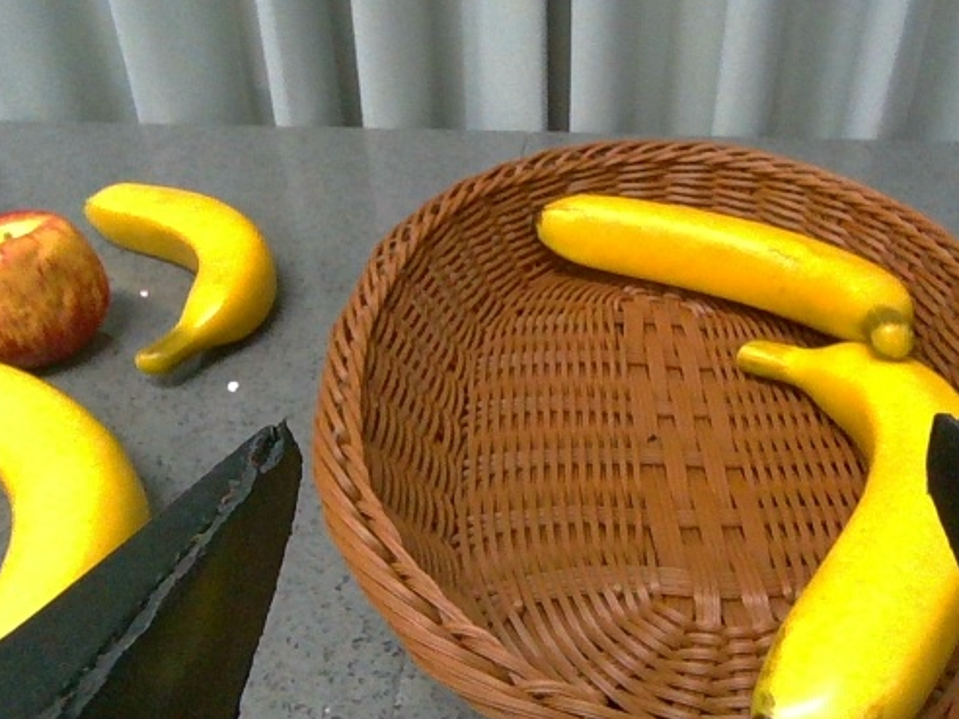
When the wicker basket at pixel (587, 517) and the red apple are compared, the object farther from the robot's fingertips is the red apple.
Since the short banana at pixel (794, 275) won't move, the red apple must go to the right in the image to meet it.
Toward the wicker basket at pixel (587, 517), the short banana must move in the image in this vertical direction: down.
